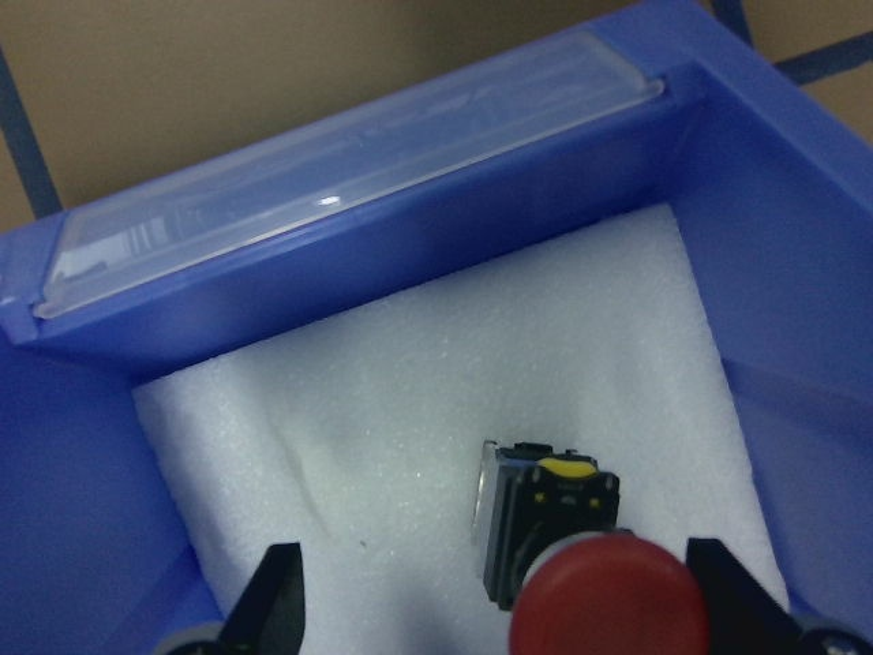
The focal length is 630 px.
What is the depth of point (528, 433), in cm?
19.1
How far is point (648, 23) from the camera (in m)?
0.16
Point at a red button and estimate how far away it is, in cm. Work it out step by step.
Pixel: (614, 594)
Edge pixels: (520, 594), (700, 594)
Span in the image = 700 - 520 = 180 px
Physical span ≈ 3.4 cm
Distance from the camera = focal length * physical span / span in the image = 630 * 3.4 / 180 = 11.9 cm
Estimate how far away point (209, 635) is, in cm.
10.8
